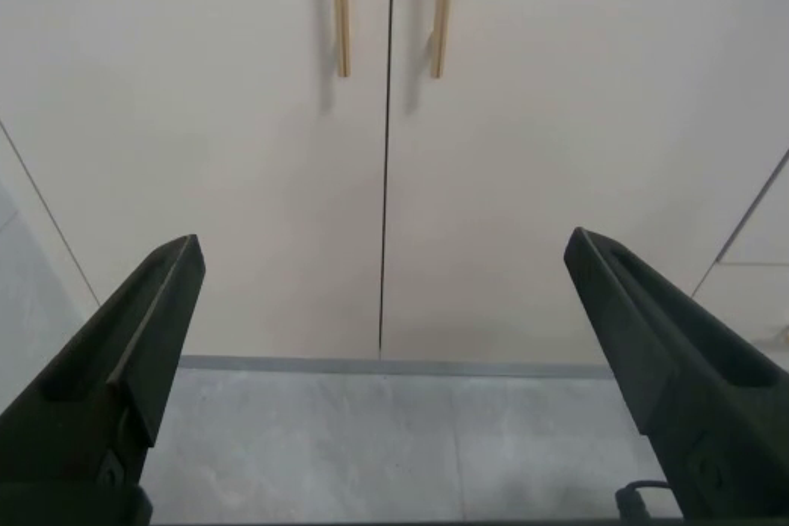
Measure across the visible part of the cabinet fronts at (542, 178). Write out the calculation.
Real size ≈ 37.7 cm
Edge pixels: (390, 178), (767, 178)
Apparent size = 767 - 390 = 377 px
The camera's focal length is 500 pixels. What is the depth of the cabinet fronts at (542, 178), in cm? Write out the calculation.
Distance = focal length · real size / apparent size = 500 · 37.7 / 377 = 50.0 cm
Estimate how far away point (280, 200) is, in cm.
53.9
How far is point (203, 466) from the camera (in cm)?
73.4
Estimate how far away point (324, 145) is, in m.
0.49
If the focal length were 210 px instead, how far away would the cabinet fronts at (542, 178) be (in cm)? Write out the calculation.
Distance = focal length · real size / apparent size = 210 · 37.7 / 377 = 21.0 cm
